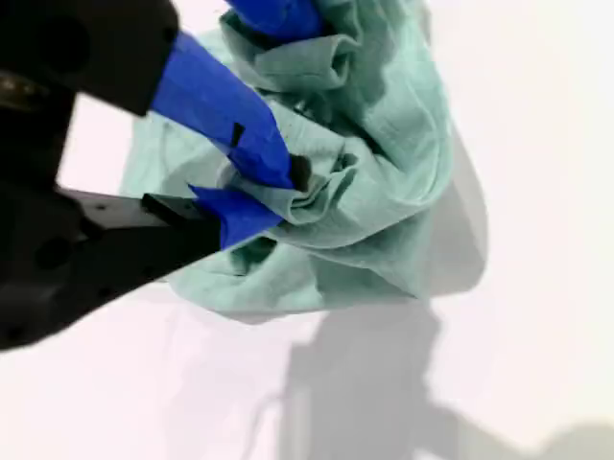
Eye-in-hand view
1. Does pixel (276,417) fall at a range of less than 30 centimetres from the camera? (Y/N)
Y
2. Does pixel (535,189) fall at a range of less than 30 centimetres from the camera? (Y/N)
Y
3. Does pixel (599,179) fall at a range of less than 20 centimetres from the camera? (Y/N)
Y
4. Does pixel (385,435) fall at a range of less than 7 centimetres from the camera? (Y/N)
N
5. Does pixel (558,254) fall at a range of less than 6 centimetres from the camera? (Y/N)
N
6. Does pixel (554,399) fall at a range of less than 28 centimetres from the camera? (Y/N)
Y
